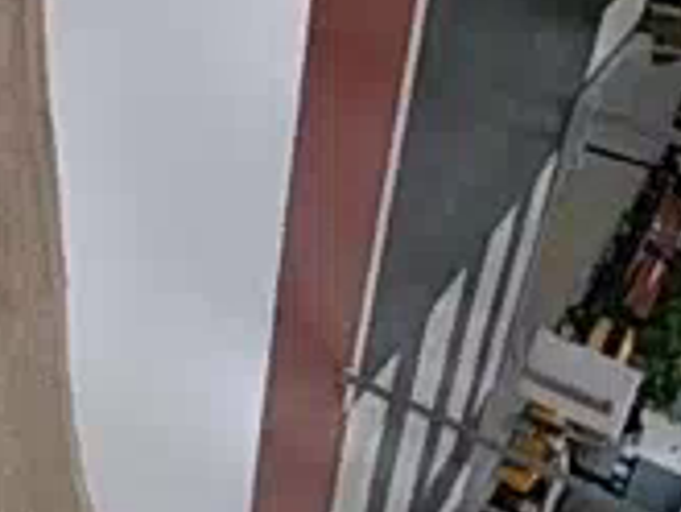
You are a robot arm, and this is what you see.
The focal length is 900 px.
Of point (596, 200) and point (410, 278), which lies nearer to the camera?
point (410, 278)

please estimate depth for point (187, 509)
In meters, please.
0.64 meters

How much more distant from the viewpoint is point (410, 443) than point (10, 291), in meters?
4.94 meters

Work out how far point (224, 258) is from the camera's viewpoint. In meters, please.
0.55 meters

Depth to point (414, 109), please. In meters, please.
3.41 meters

